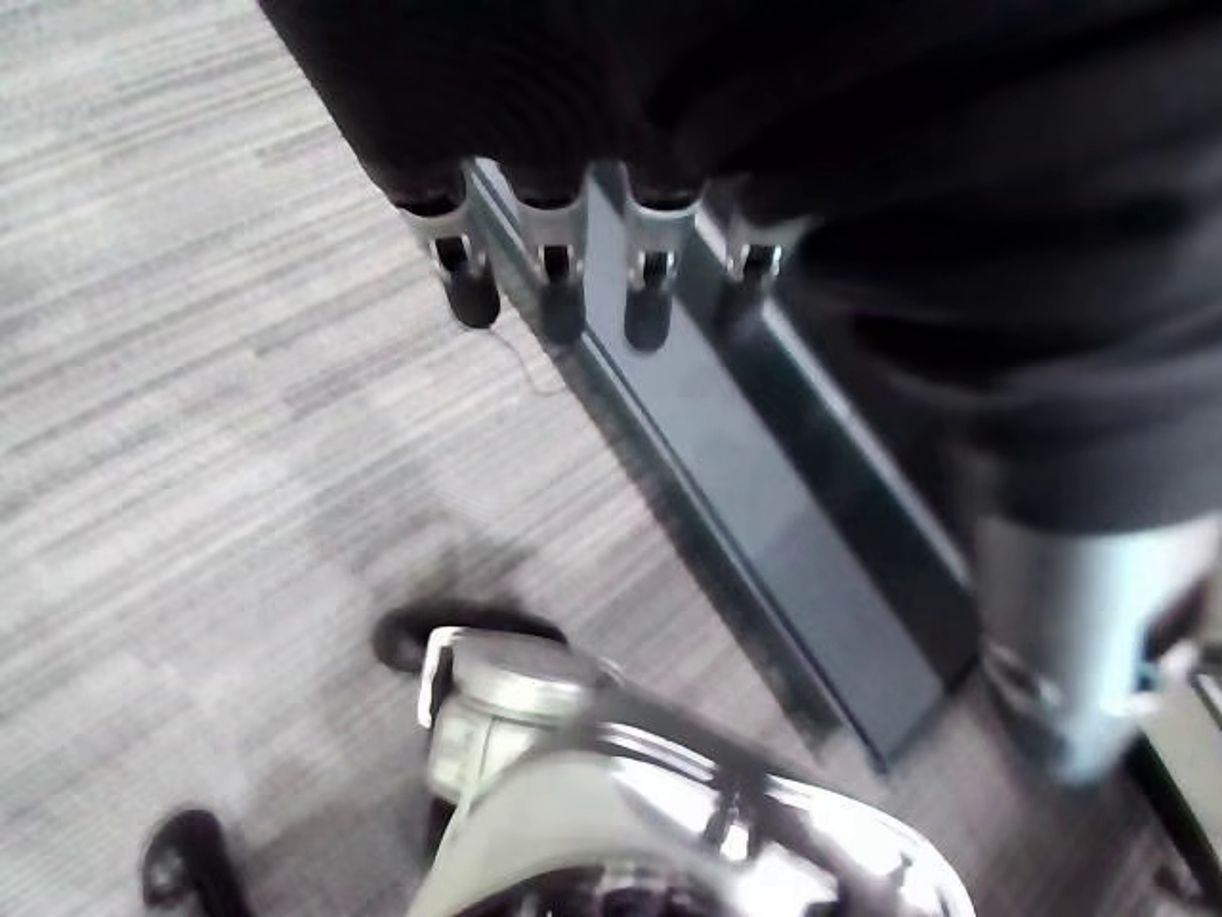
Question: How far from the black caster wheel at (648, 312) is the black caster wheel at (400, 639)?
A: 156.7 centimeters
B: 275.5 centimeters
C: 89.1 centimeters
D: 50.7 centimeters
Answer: D

